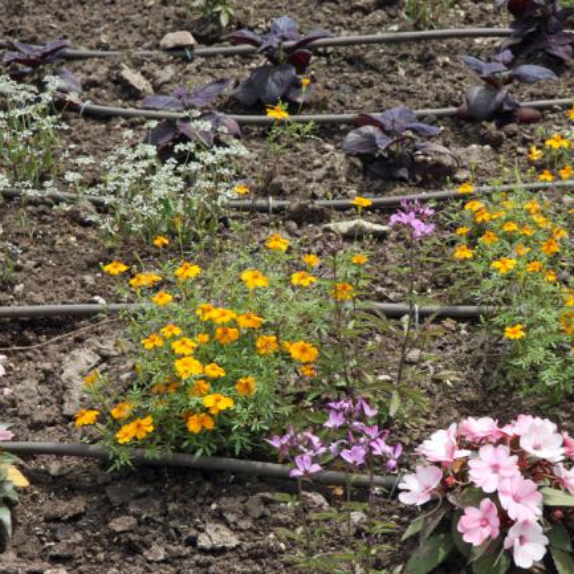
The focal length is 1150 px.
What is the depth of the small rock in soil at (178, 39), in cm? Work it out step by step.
Edges: (159, 44), (196, 40)
True size ≈ 17.3 cm
Size in pixels = √((196 - 159)² + (44 - 40)²) = 37 px
Distance from the camera = focal length · true size / size in pixels = 1150 · 17.3 / 37 = 537.7 cm
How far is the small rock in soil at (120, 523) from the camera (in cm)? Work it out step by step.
Edges: (107, 526), (137, 522)
True size ≈ 8.4 cm
Size in pixels = √((137 - 107)² + (526 - 522)²) = 30 px
Distance from the camera = focal length · true size / size in pixels = 1150 · 8.4 / 30 = 322.0 cm
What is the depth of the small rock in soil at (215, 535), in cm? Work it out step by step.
Edges: (196, 541), (240, 541)
True size ≈ 12.0 cm
Size in pixels = 240 - 196 = 44 px
Distance from the camera = focal length · true size / size in pixels = 1150 · 12.0 / 44 = 313.6 cm
